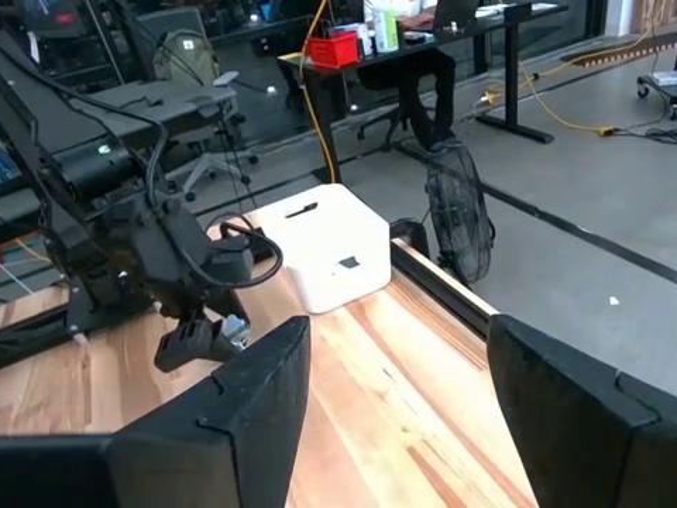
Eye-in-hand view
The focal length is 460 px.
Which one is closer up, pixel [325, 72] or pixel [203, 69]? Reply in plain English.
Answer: Pixel [325, 72] is closer.
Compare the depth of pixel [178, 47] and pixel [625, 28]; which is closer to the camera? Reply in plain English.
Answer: Pixel [178, 47] is in front.
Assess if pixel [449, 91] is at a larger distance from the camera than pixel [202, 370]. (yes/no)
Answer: yes
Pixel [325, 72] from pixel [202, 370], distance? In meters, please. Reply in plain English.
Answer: I get 2.06 meters.
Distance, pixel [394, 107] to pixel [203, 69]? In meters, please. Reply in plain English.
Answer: Roughly 1.60 meters.
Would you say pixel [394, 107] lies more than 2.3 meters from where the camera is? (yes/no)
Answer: yes
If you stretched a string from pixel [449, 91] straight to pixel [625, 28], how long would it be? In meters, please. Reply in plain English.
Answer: approx 3.29 meters
